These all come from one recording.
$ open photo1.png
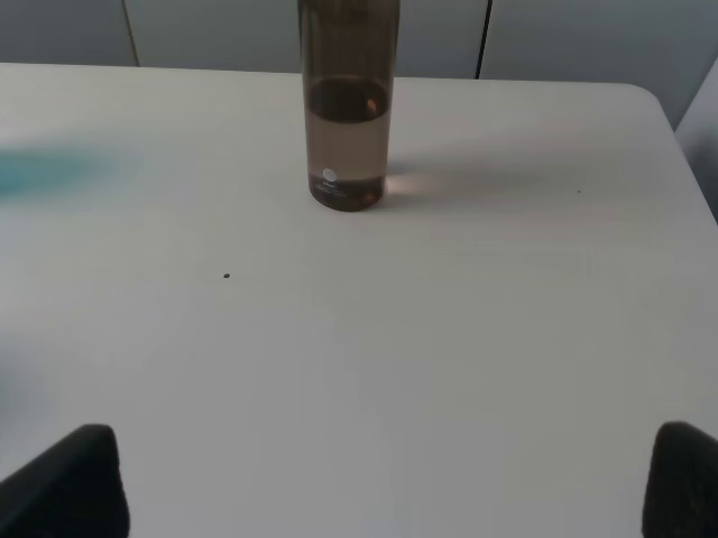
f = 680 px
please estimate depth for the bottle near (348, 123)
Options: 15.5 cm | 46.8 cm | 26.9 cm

46.8 cm

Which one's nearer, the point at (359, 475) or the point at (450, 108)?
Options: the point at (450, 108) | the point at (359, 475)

the point at (359, 475)

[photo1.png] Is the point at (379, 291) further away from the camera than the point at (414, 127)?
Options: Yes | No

No

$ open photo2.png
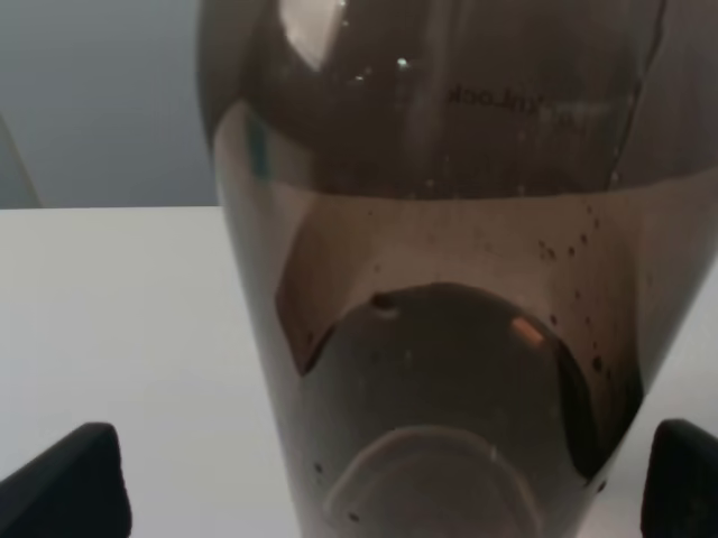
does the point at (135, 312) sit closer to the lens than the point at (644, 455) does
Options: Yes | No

No

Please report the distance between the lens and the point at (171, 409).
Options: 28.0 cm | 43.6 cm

28.0 cm

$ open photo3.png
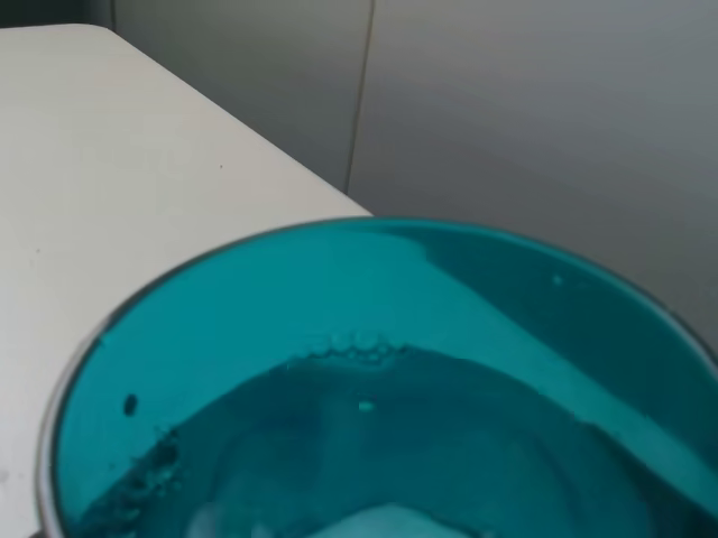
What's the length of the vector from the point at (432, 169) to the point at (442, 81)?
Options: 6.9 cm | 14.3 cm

6.9 cm

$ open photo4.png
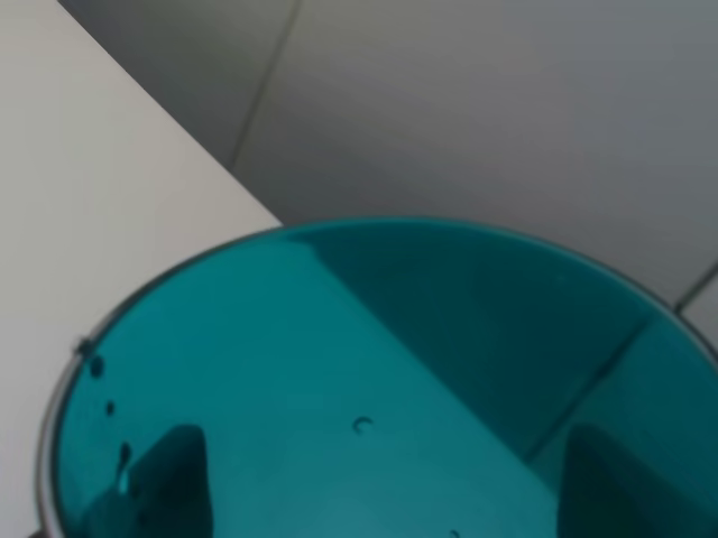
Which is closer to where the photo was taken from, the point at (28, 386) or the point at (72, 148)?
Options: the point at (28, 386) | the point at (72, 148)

the point at (28, 386)

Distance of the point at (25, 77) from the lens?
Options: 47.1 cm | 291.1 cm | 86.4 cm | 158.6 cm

47.1 cm

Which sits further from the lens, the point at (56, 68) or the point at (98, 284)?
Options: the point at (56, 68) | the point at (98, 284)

the point at (56, 68)

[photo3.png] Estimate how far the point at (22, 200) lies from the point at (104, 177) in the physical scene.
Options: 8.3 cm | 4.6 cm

4.6 cm

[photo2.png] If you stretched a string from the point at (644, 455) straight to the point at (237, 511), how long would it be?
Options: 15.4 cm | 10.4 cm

15.4 cm

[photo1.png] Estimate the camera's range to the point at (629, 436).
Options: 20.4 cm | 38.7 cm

38.7 cm

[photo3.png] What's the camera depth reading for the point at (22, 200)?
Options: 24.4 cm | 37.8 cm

37.8 cm

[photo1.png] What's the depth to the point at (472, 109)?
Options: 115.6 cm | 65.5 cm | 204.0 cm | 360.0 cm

65.5 cm

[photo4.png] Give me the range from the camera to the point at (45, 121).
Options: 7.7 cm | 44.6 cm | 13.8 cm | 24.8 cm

44.6 cm

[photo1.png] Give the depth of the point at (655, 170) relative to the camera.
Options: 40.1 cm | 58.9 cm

58.9 cm

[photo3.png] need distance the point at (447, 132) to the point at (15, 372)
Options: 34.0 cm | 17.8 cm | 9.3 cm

34.0 cm

